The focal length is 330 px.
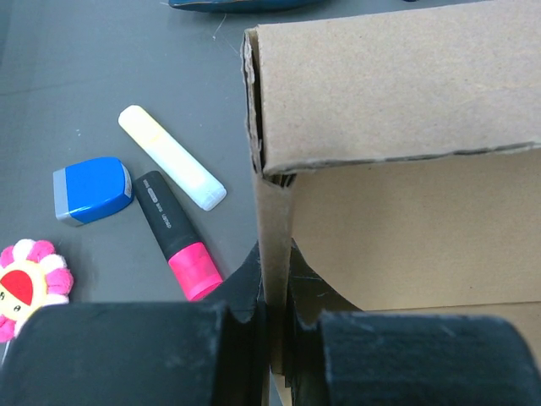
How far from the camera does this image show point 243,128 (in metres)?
0.28

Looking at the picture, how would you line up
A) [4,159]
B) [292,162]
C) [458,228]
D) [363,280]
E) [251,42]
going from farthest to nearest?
[4,159] > [363,280] > [458,228] > [251,42] > [292,162]

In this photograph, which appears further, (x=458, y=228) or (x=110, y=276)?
(x=110, y=276)

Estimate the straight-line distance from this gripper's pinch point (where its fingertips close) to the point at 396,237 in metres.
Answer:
0.06

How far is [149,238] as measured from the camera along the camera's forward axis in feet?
0.81

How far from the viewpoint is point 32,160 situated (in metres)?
0.28

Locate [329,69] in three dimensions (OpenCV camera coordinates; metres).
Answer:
(0.012, -0.030, 0.074)

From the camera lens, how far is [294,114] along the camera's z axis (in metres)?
0.07

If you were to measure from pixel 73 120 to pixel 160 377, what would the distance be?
1.077ft

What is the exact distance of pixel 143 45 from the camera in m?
0.32

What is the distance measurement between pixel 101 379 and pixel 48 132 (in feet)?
1.09

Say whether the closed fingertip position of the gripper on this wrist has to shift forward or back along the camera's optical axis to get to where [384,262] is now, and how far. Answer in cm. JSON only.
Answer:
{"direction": "forward", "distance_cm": 2.3}

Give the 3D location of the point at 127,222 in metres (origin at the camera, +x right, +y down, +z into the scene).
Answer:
(-0.113, 0.015, 0.253)

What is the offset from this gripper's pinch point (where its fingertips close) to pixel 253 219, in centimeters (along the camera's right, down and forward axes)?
(-1.7, -0.7, 9.6)

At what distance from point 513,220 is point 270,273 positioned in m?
0.14

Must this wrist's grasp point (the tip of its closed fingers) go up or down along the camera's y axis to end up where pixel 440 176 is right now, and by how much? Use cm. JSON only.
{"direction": "up", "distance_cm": 3.1}

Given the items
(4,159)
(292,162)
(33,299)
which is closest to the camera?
(292,162)

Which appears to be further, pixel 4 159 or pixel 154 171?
pixel 4 159

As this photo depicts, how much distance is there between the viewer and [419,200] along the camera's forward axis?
0.481 ft

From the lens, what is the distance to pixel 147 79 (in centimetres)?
30.6

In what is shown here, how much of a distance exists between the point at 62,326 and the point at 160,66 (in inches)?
12.77

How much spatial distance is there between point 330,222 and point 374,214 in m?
0.02

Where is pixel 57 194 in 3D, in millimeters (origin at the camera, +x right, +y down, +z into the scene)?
(-161, -6, 242)

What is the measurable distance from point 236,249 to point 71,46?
279mm

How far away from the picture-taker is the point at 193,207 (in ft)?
0.83

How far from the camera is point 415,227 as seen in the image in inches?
6.21

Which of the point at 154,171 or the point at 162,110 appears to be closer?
the point at 154,171
